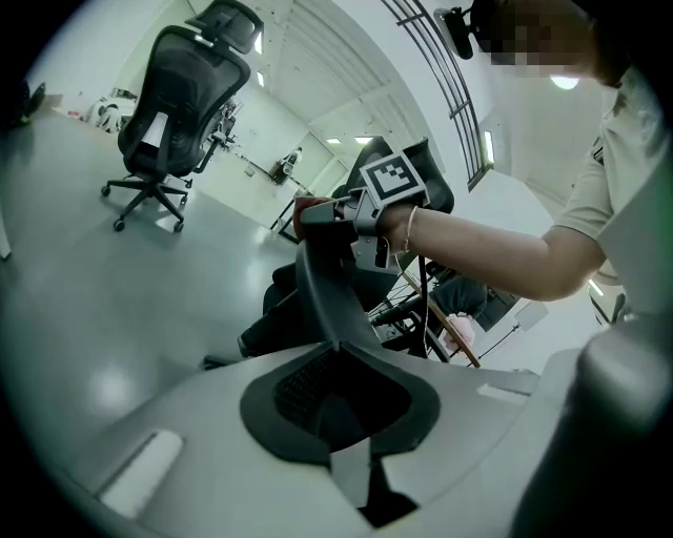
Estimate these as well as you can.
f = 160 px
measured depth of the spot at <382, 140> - 39.7 cm
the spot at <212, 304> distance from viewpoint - 68.7 cm
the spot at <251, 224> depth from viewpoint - 160.5 cm
